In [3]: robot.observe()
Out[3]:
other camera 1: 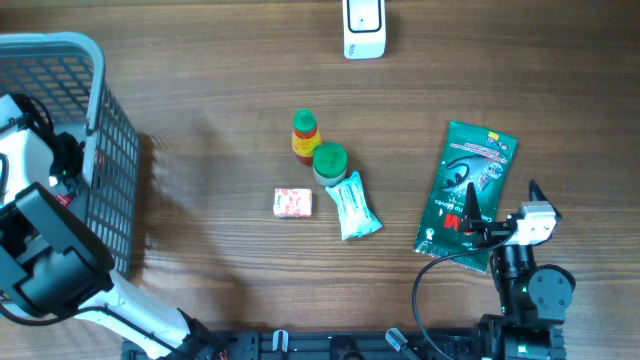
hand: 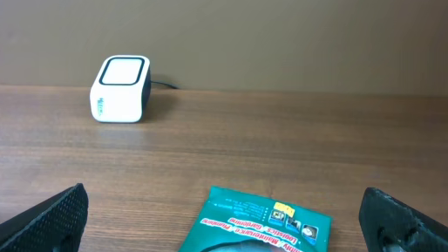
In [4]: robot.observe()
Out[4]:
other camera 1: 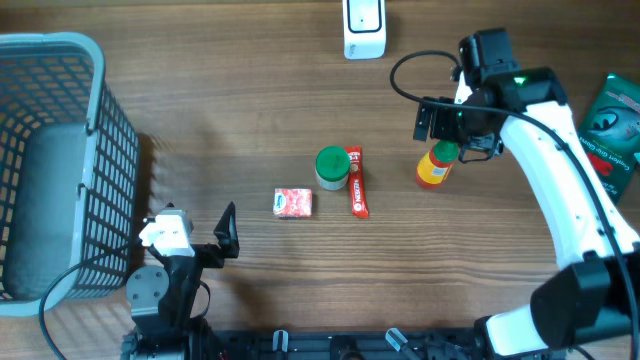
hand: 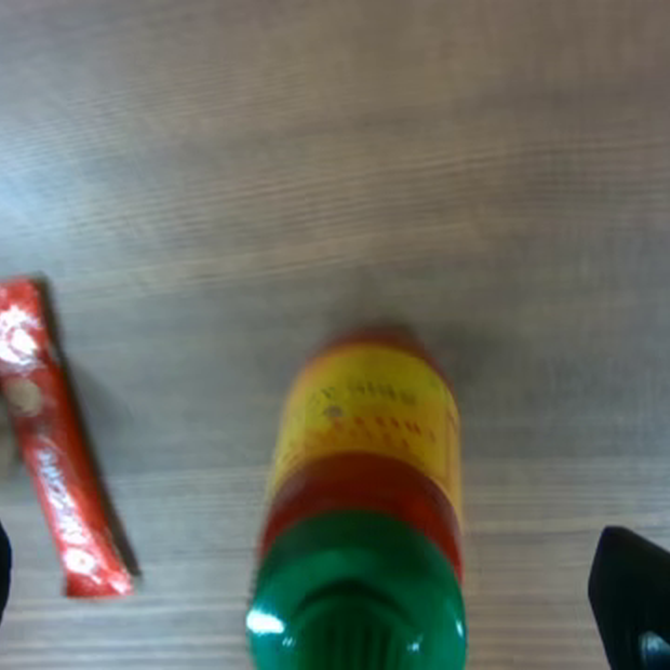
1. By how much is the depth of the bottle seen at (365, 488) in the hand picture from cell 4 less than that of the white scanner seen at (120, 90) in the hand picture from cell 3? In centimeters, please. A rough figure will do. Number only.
36
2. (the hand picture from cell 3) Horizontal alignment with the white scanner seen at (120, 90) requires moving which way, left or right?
left
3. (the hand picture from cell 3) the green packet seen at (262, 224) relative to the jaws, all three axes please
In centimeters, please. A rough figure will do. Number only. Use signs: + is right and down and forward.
(4, 16, 13)
